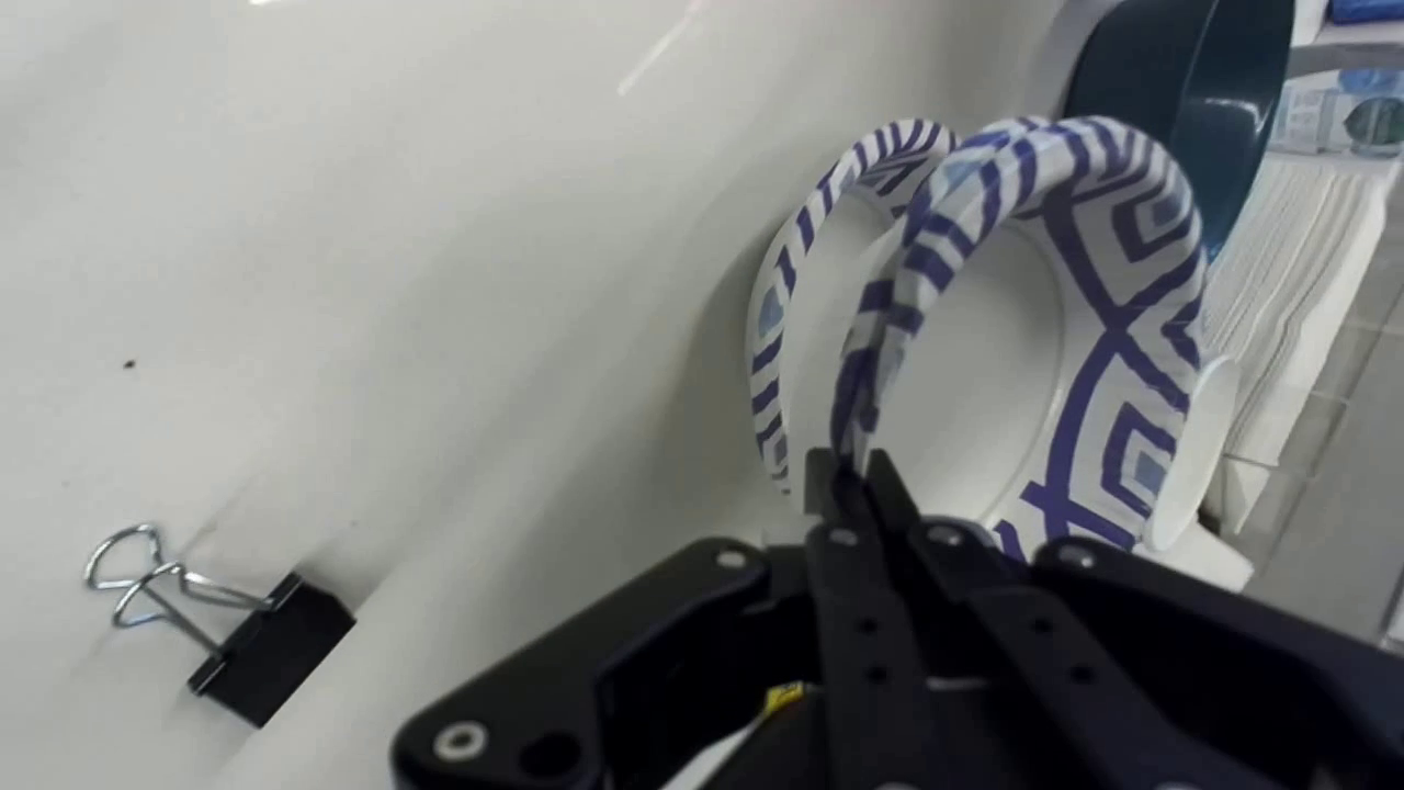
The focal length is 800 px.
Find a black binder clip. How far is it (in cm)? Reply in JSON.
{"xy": [256, 667], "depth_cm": 19.6}
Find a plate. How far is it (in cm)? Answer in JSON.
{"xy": [1031, 451], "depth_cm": 24.5}
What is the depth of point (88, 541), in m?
0.173
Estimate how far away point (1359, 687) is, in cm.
9.3
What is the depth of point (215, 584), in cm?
19.4
